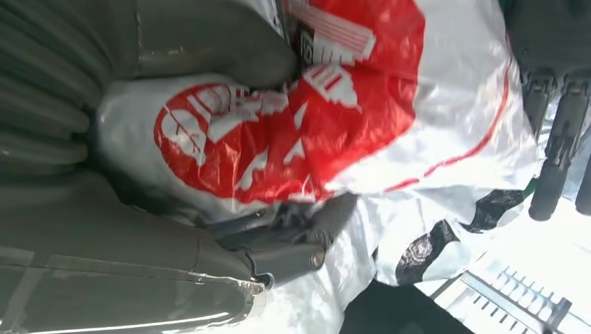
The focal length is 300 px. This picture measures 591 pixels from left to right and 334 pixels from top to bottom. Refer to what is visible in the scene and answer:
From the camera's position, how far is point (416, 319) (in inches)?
12.70

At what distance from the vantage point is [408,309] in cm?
33.3
